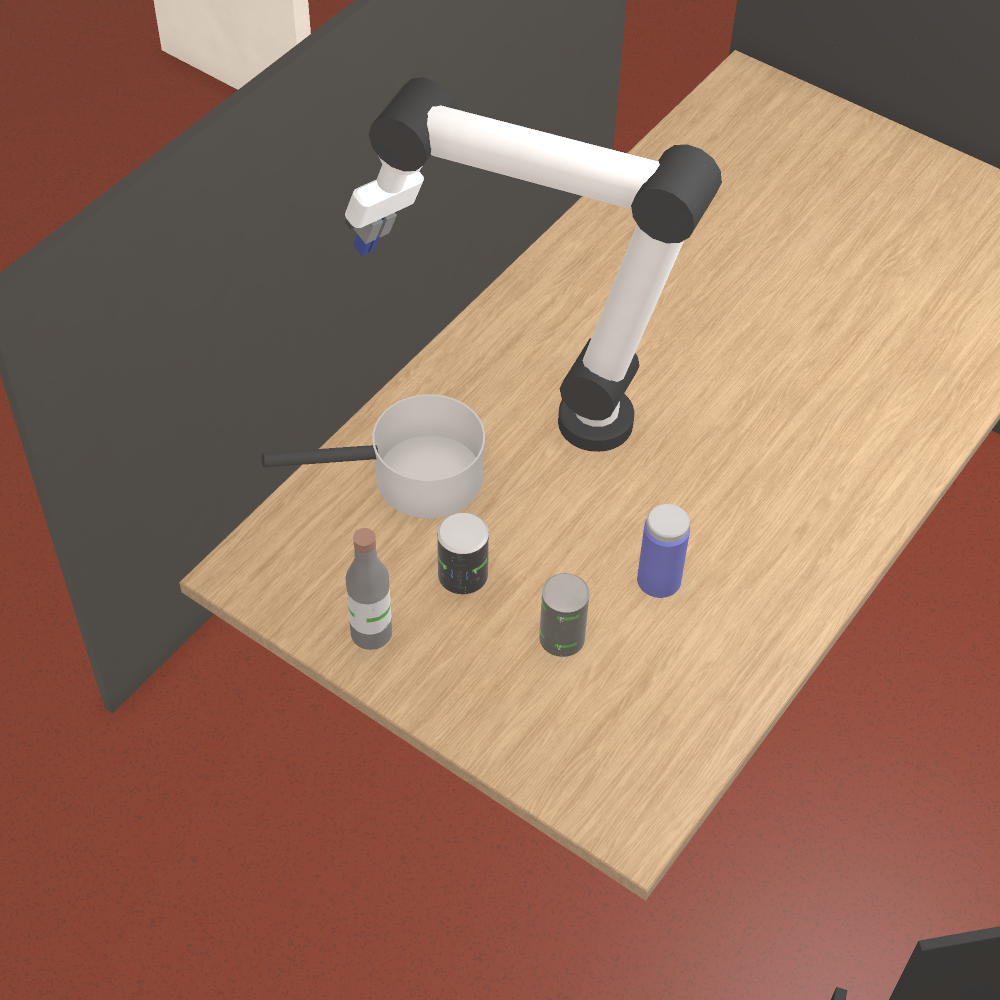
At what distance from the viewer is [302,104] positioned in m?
2.70

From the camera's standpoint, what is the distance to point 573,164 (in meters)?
2.34

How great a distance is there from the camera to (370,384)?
3.36m

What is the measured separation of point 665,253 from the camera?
2.38 m

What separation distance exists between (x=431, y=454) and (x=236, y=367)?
419mm

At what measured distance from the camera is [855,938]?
2.91 metres

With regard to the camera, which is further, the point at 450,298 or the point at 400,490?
the point at 450,298

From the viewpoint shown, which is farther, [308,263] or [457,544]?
[308,263]

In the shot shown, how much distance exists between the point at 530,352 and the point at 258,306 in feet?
1.50

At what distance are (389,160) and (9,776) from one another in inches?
52.79

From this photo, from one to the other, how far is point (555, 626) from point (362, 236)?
680mm

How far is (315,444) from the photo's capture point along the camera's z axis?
329.0 cm

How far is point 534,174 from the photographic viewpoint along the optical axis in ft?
7.79

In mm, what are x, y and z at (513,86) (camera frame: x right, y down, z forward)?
(25, -770, 3247)

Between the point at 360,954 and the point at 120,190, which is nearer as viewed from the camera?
the point at 120,190

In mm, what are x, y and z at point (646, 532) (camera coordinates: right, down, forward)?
(207, 46, 2469)

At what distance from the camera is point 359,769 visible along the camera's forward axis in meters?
3.09
